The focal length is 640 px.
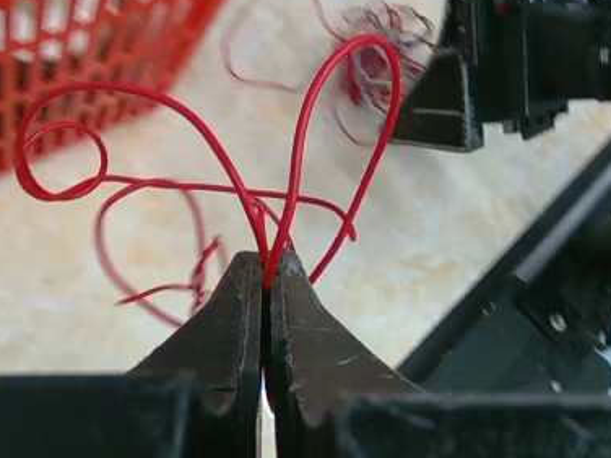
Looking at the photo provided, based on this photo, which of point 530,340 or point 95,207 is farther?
point 530,340

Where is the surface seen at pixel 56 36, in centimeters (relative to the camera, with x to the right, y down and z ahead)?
(-11.8, -9.1, 28.8)

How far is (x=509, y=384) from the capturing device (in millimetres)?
494

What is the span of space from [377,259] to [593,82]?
20.2 cm

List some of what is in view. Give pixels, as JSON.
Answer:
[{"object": "red wire", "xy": [298, 174]}]

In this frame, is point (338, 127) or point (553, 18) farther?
point (338, 127)

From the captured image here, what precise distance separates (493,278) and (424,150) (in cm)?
12.2

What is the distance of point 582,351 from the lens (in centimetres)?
52.5

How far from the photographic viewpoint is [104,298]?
414mm

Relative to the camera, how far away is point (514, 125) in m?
0.395

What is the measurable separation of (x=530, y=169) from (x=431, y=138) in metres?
0.219

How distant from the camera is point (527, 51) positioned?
37.8 cm

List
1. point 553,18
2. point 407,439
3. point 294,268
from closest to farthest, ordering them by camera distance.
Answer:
1. point 407,439
2. point 294,268
3. point 553,18

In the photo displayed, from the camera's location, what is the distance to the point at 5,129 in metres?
0.344

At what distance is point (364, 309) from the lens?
480 mm

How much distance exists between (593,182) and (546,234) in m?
0.091

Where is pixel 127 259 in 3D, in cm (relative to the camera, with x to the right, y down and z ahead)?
(-12.2, 2.0, 42.9)

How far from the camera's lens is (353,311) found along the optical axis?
47.6 cm
